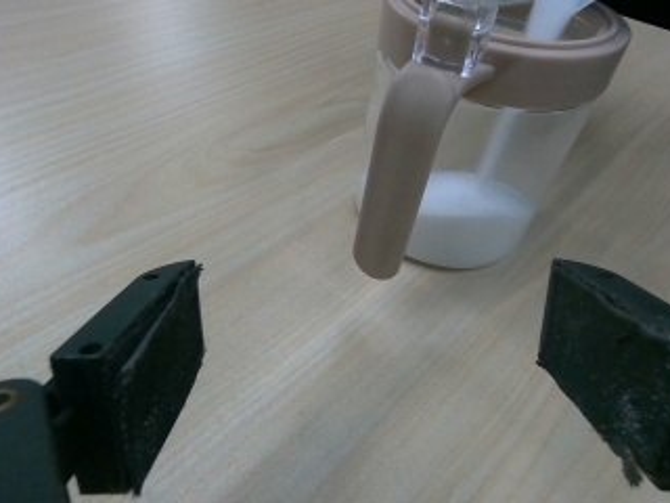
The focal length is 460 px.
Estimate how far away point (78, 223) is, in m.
0.194
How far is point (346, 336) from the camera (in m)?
0.167
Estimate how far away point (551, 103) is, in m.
0.134
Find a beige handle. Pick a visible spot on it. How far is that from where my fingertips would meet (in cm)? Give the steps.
Where the fingertips would meet: at (376, 282), depth ≈ 11.4 cm
Beige handle: at (423, 91), depth ≈ 11.7 cm
Ahead = object depth - fingertip depth = 11.7 - 11.4 = 0.3 cm
Right of the fingertips ≈ 1.3 cm
Down from the fingertips ≈ -4.9 cm
Straight-line distance = √(ahead² + right² + down²) = √(0.3² + 1.3² + (-4.9)²) = 5.1 cm
